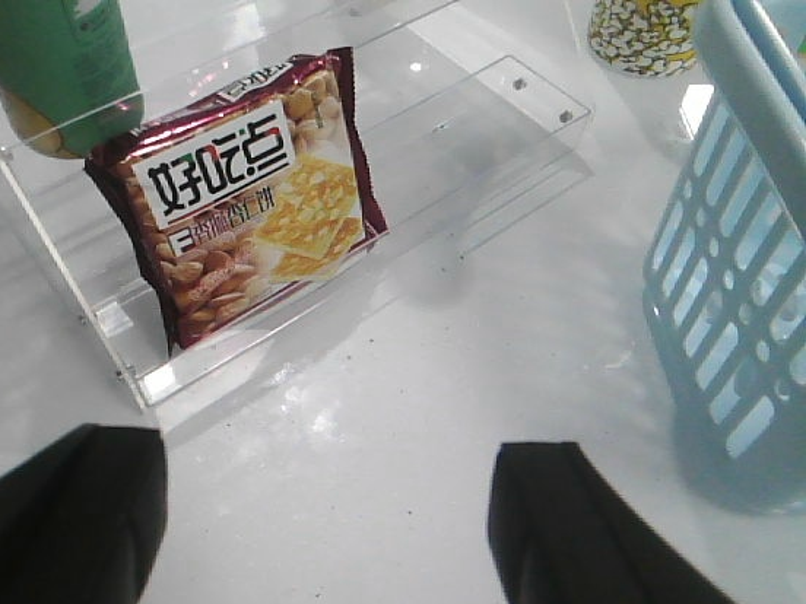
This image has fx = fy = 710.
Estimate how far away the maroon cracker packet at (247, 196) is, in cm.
37.8
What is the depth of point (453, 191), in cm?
48.0
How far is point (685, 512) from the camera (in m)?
0.357
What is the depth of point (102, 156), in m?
0.323
